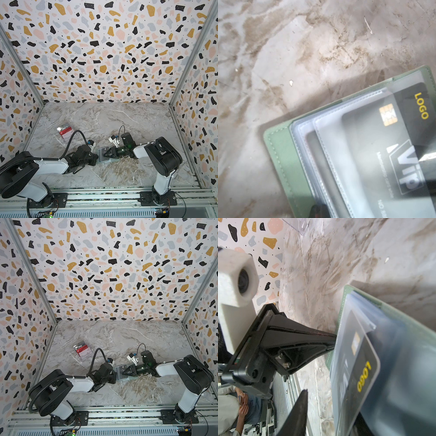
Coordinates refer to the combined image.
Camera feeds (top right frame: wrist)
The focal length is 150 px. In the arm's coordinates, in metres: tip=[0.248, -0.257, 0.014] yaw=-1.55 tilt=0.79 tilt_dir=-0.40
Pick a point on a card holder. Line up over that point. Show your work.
Card holder: pixel (284, 165)
Spot straight below the gripper: (313, 214)
Error right in the picture ~ -0.021 m
Error up in the picture ~ 0.029 m
Picture right, in the arm's axes = (cos(yaw), sin(yaw)) = (cos(-1.55), sin(-1.55)) = (0.021, -1.000)
Picture up, in the arm's axes = (-sin(yaw), cos(yaw)) = (1.000, 0.021)
Move = error right * picture right + error up * picture up = -0.021 * (0.021, -1.000) + 0.029 * (1.000, 0.021) = (0.029, 0.022) m
Target = tip + move = (0.248, -0.257) + (0.029, 0.022) = (0.277, -0.235) m
Length of the move = sqrt(0.029**2 + 0.022**2) = 0.036 m
Lined up before moving (within 0.02 m)? 0.036 >= 0.02, so no
